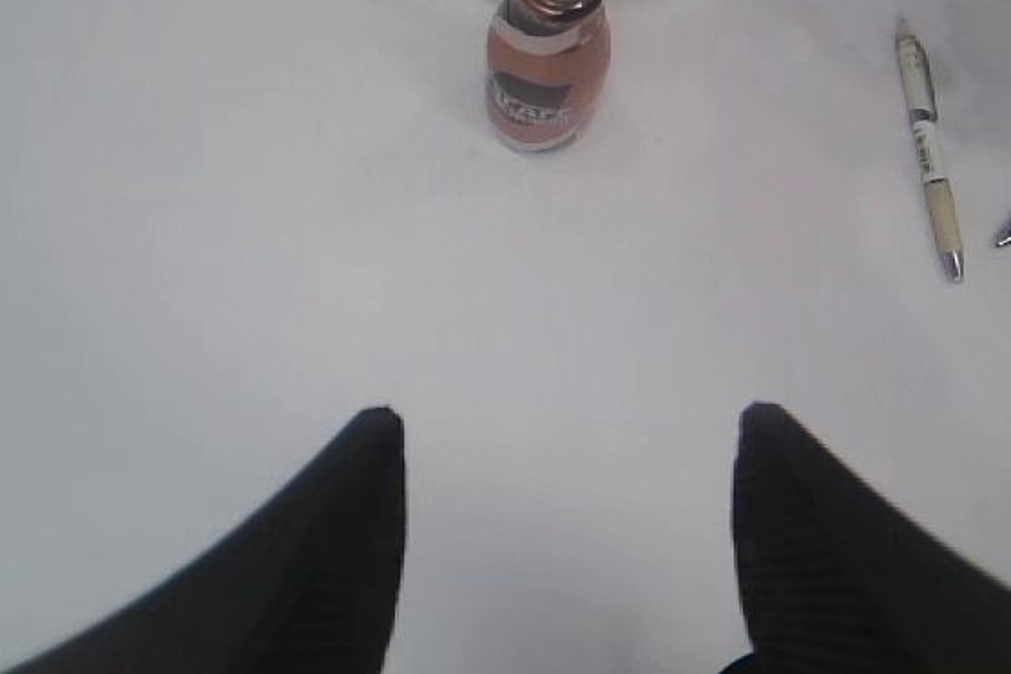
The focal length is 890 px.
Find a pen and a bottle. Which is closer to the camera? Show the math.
Pen: at (912, 60), depth ≈ 49.6 cm
Bottle: at (549, 28), depth ≈ 35.3 cm
Compare the depths: 35.3 < 49.6
Closer to the camera: bottle
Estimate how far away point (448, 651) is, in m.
0.414
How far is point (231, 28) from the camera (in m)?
0.476
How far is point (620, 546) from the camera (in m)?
0.430
